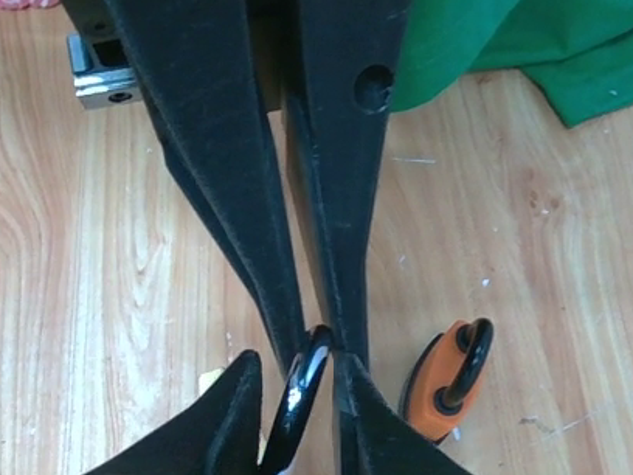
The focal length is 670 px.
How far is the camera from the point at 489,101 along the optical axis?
35.4 cm

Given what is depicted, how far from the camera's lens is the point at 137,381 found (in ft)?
0.905

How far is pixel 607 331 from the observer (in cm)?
30.2

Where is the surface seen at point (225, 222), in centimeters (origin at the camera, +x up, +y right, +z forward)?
(0.3, -1.8, 13.4)

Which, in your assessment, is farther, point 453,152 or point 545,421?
point 453,152

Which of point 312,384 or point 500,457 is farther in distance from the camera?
point 500,457

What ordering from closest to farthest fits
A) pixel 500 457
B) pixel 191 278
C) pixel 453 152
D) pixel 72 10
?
pixel 72 10 < pixel 500 457 < pixel 191 278 < pixel 453 152

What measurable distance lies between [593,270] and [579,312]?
0.024 m

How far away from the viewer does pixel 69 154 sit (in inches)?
12.61

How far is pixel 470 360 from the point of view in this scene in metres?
0.217

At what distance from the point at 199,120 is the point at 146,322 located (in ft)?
0.611

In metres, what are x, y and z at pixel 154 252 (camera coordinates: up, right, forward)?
(-0.007, -0.073, 0.302)

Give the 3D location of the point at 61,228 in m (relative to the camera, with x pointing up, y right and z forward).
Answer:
(0.003, -0.115, 0.303)

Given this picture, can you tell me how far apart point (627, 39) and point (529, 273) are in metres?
0.155

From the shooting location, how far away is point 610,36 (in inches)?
14.11

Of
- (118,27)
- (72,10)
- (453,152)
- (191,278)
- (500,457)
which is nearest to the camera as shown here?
(118,27)

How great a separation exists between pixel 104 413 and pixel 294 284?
16.1 cm

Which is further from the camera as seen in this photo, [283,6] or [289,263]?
[289,263]

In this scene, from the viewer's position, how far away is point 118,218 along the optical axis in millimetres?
308

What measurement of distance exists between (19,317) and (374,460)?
242mm

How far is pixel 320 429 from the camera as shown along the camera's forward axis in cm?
27.3

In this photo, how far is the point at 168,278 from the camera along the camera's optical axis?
29.7 centimetres

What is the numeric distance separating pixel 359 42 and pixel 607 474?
0.241 m
